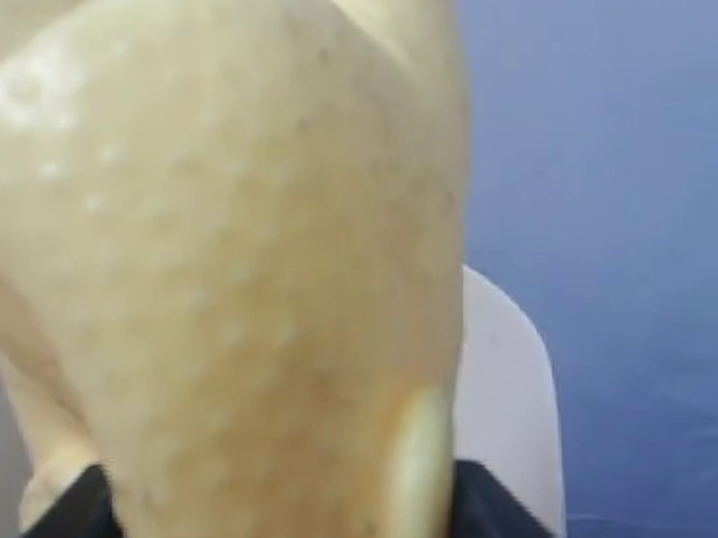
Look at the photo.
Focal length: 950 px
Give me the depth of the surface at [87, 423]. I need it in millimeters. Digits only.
95
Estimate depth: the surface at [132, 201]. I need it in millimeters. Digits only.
86
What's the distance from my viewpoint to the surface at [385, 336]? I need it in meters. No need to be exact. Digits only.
0.10
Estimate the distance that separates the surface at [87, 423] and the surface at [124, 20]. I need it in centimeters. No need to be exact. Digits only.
4
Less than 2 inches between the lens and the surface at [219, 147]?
no
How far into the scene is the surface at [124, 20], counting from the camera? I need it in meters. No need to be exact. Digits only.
0.09
